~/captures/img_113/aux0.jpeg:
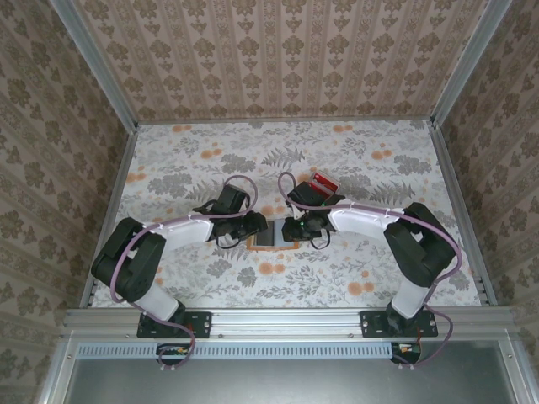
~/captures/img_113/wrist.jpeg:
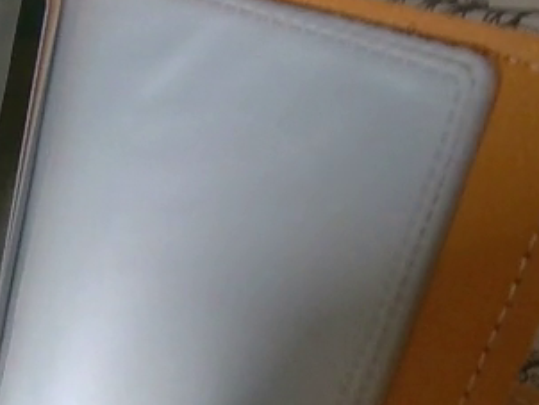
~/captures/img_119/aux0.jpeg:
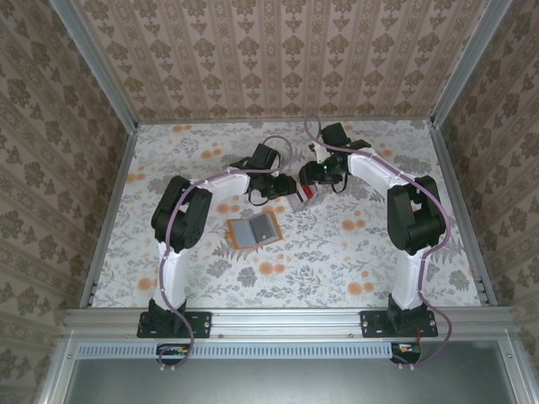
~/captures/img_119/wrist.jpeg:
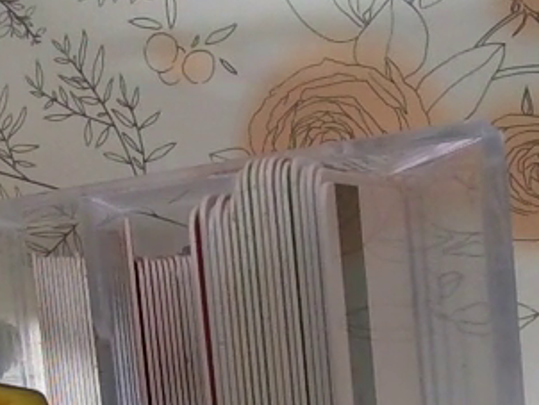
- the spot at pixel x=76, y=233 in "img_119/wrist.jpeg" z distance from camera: 12.5 centimetres.
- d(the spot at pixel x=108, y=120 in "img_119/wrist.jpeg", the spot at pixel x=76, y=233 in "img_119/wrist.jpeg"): 5.7 centimetres.
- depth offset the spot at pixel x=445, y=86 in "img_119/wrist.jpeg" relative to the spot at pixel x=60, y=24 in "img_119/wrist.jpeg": -2.4 centimetres.
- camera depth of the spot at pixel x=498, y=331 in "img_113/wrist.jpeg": 8.1 centimetres.
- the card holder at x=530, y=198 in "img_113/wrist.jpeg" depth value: 7.8 centimetres.
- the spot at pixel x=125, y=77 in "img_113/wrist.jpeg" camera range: 9.2 centimetres.
